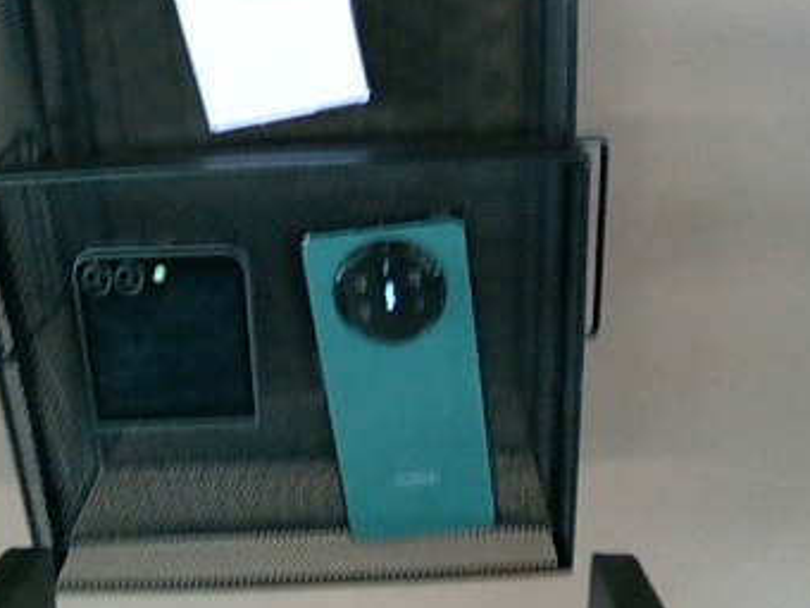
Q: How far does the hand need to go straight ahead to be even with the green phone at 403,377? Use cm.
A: 23 cm
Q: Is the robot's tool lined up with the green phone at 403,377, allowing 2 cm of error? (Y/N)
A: N
